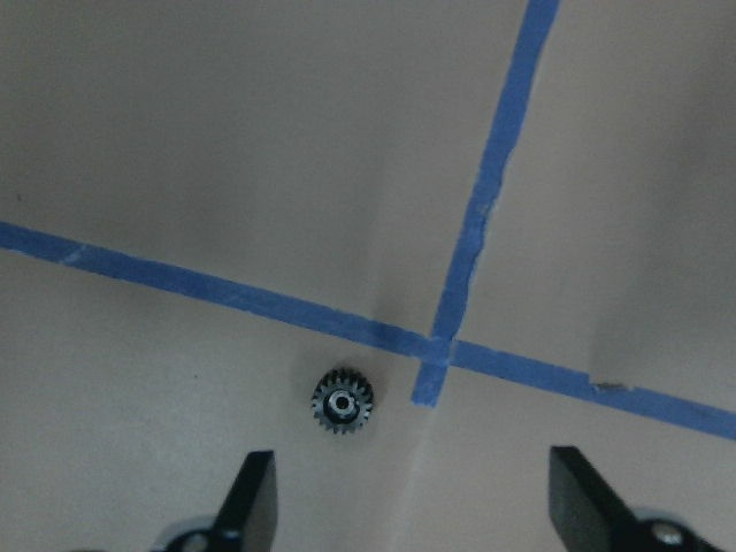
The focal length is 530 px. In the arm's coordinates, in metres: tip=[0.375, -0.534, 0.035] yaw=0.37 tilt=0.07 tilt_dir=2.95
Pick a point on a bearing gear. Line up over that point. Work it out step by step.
Bearing gear: pixel (343, 393)
Going straight down, the gripper lands at: (408, 422)
Offset right in the image ≈ -0.023 m
Offset up in the image ≈ 0.013 m
Image right, in the arm's axes = (cos(yaw), sin(yaw)) = (cos(0.37), sin(0.37)) = (0.932, 0.362)
Image up, in the arm's axes = (-sin(yaw), cos(yaw)) = (-0.362, 0.932)
Move = offset right * image right + offset up * image up = -0.023 * (0.932, 0.362) + 0.013 * (-0.362, 0.932) = (-0.026, 0.004) m
Goal = tip + move = (0.375, -0.534) + (-0.026, 0.004) = (0.349, -0.530) m
Length of the move = sqrt((-0.026)^2 + 0.004^2) = 0.026 m
Lined up already (within 0.02 m)? 0.026 >= 0.02, so no
